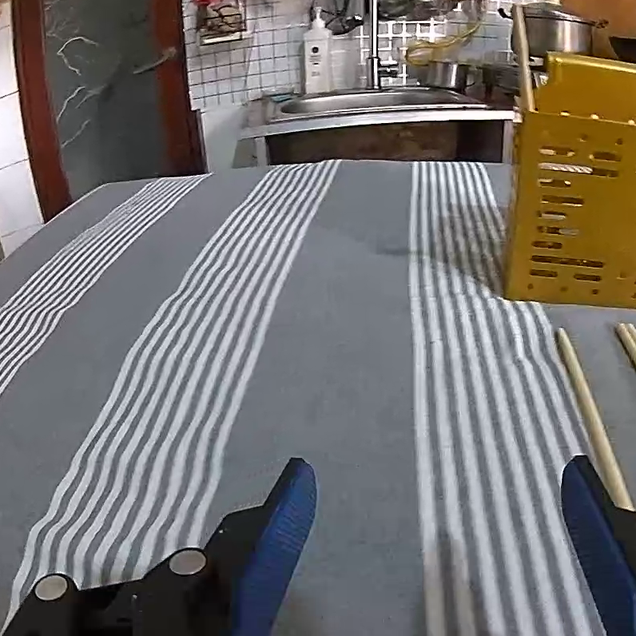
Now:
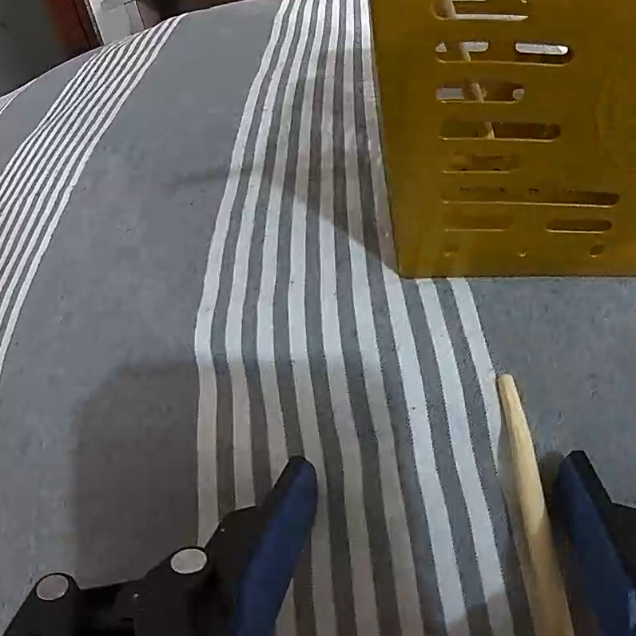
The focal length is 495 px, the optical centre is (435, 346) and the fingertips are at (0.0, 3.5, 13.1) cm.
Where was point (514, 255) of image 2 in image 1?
[558, 291]
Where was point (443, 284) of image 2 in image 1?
[526, 303]
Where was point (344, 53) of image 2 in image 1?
[464, 206]
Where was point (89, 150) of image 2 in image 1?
[305, 225]
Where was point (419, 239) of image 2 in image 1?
[518, 281]
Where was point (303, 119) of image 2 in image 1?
[447, 234]
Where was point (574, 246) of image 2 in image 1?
[584, 288]
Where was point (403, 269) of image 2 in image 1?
[509, 297]
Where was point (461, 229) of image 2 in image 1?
[535, 277]
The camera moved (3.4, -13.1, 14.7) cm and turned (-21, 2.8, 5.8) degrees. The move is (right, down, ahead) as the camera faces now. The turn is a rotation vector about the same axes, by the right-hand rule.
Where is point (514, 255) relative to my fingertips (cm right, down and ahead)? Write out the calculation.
In image 1: (558, 291)
Lens distortion: small
Without the rotation = (558, 291) rotated by (21, -2.8, -5.8) degrees = (529, 79)
Disparity in y = 79 - 255 = -176 px
Pixels from centre = 79 - 346 = -267 px
Depth = (focal length * move down - pixels from centre * move ahead) / disparity = (495 * (-13.1) - (-267) * 14.7) / (-176) = (-6484.5 - (-3924.9)) / (-176) = -2559.6 / (-176) = 14.5 cm
Right of the camera = (x - centre x) * depth / focal length = (514 - 435) * 14.5 / 495 = 2.3 cm
Down from the camera = (y - centre y) * depth / focal length = (255 - 346) * 14.5 / 495 = -2.7 cm
Offset = (right, down, depth) - fingertips = (2.3, -2.7, 14.5) - (0.0, 3.5, 13.1) = (2.3, -6.2, 1.4) cm
Between the fingers? no
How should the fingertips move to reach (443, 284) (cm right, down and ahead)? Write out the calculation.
In image 1: (526, 303)
Lens distortion: small
Without the rotation = (526, 303) rotated by (21, -2.8, -5.8) degrees = (494, 97)
Disparity in y = 97 - 284 = -187 px
Pixels from centre = 97 - 346 = -249 px
Depth = (focal length * move down - pixels from centre * move ahead) / disparity = (495 * (-13.1) - (-249) * 14.7) / (-187) = (-6484.5 - (-3660.3)) / (-187) = -2824.2 / (-187) = 15.1 cm
Right of the camera = (x - centre x) * depth / focal length = (443 - 435) * 15.1 / 495 = 0.2 cm
Down from the camera = (y - centre y) * depth / focal length = (284 - 346) * 15.1 / 495 = -1.9 cm
Offset = (right, down, depth) - fingertips = (0.2, -1.9, 15.1) - (0.0, 3.5, 13.1) = (0.2, -5.4, 2.0) cm
Between the fingers? no
